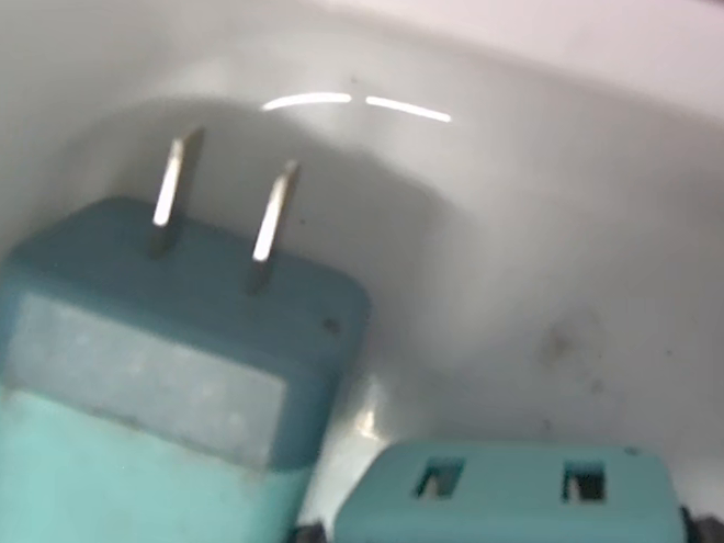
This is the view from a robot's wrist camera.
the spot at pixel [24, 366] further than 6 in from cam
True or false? False
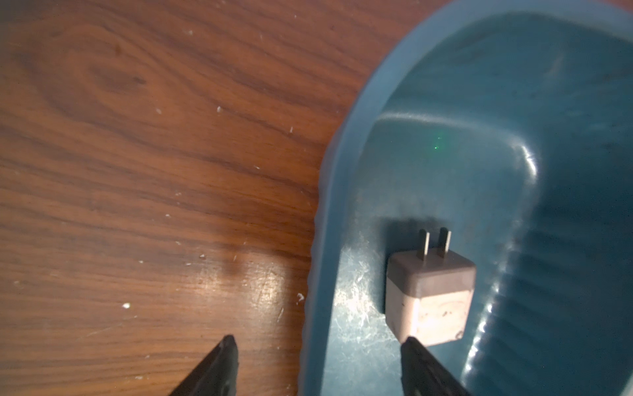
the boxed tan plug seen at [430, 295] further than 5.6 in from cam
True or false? False
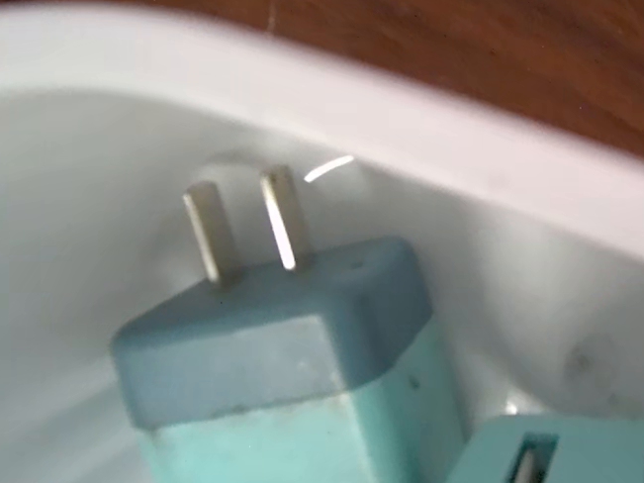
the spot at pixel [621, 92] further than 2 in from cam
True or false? True
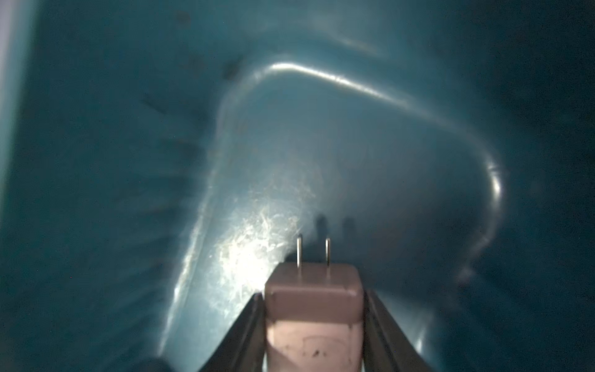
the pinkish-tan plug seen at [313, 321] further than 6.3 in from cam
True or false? False
